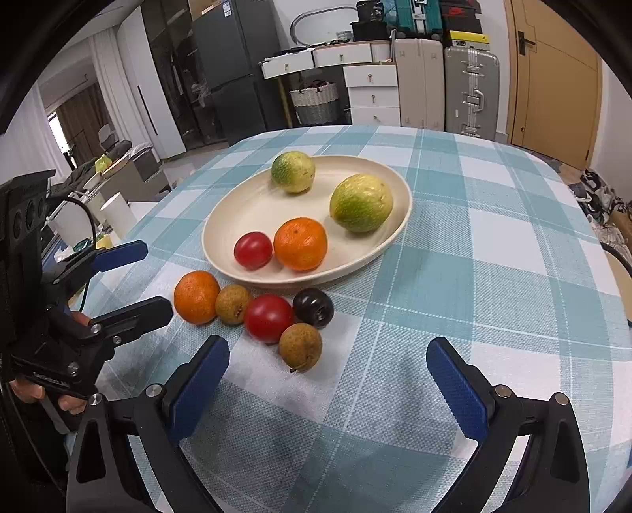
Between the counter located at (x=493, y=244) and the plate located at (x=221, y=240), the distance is 27.7 centimeters.
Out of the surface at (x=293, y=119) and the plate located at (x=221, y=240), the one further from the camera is the surface at (x=293, y=119).
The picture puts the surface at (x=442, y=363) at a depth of 9.3 centimeters.
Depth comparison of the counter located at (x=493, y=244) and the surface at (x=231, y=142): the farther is the surface at (x=231, y=142).
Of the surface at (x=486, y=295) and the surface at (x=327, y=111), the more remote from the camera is the surface at (x=327, y=111).
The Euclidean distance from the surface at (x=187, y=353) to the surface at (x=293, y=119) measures 227.6 centimeters.
